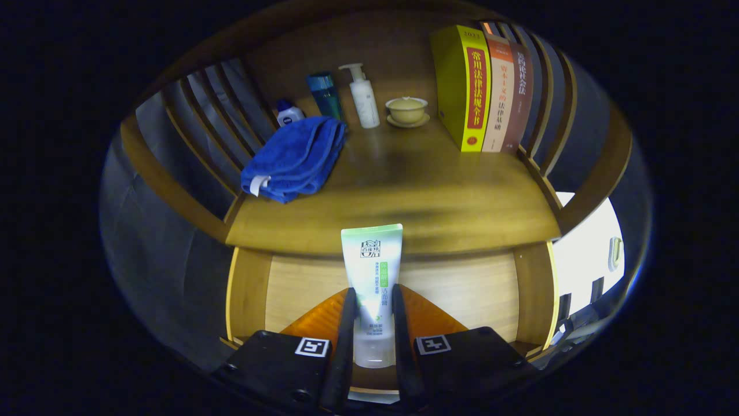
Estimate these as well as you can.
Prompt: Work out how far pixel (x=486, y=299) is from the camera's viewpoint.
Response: The camera is 0.248 meters from pixel (x=486, y=299).

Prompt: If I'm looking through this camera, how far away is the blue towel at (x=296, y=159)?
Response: Looks like 0.285 meters.

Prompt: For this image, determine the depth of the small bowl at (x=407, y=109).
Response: I'd estimate 0.326 meters.

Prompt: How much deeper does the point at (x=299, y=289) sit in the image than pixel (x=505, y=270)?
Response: Looks like 0.053 meters.

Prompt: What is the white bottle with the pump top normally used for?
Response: A pump bottle like that is normally used to dispense a liquid such as soap or lotion.

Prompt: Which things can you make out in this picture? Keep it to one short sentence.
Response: A gripper holds a tube in front of a wooden shelf with a blue cloth, some bottles, a lidded cup and thick books.

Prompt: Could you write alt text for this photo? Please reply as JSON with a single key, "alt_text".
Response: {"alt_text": "Fisheye view of a gripper holding a pale green and white tube in front of a wooden shelf with toiletries, a blue cloth and books."}

